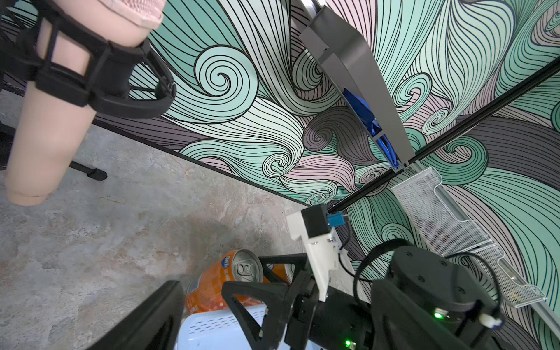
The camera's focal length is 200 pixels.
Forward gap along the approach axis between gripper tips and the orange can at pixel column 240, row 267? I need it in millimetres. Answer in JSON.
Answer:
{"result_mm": 119}
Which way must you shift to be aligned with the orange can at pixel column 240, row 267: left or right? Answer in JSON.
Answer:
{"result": "left"}
